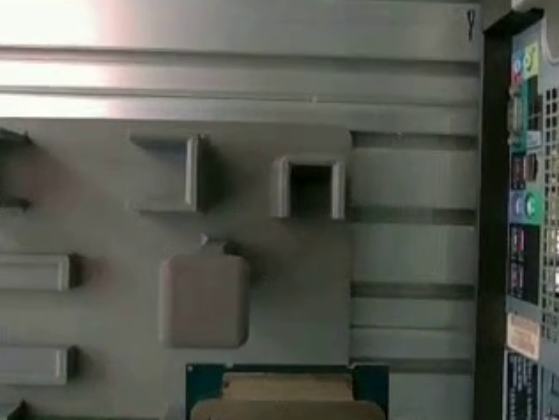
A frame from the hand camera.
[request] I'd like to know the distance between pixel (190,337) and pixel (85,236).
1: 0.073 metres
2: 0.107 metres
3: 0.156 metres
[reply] 3
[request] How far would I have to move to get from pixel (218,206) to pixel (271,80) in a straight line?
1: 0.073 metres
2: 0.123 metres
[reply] 1
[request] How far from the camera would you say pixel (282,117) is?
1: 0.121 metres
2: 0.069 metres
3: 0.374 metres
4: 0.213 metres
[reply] 3
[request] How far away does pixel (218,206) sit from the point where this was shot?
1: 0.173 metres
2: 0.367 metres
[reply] 2
